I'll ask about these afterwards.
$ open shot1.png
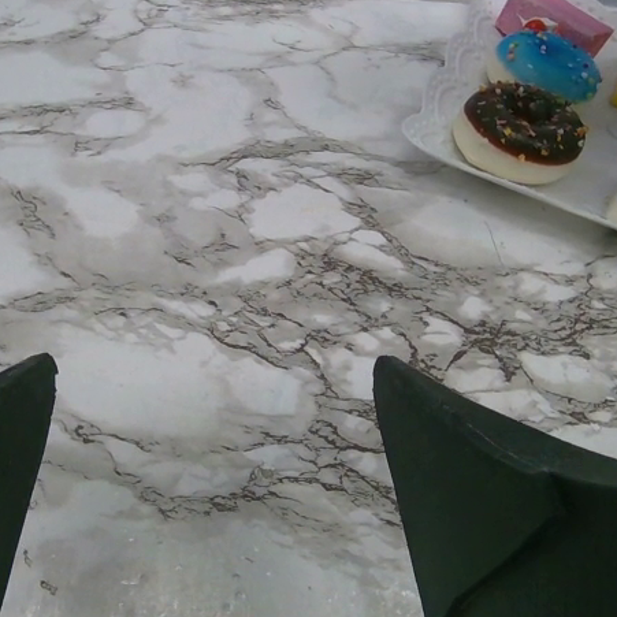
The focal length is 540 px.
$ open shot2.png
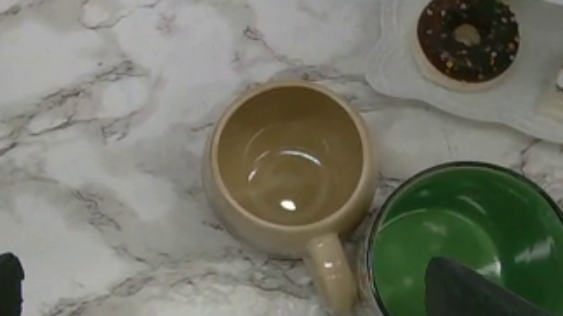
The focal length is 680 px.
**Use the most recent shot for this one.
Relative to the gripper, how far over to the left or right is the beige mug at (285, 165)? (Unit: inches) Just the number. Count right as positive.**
1.1

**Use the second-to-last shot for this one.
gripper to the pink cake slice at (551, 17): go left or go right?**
right

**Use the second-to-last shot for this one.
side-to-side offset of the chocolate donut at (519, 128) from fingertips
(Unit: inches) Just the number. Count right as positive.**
6.1

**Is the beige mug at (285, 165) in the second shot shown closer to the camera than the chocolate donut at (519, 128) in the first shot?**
No

